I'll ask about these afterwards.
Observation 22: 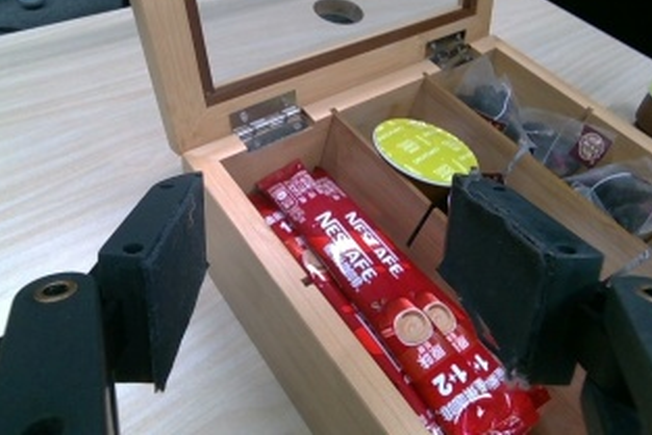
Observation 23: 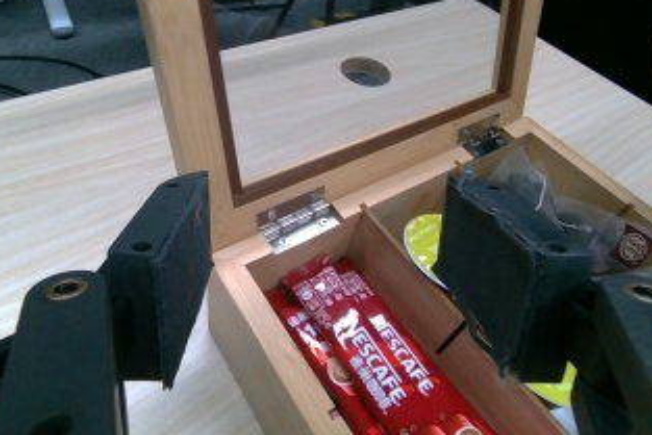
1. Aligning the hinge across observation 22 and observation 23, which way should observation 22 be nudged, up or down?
down
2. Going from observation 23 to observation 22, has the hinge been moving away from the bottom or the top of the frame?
the bottom
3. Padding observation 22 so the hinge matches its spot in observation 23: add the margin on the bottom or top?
top
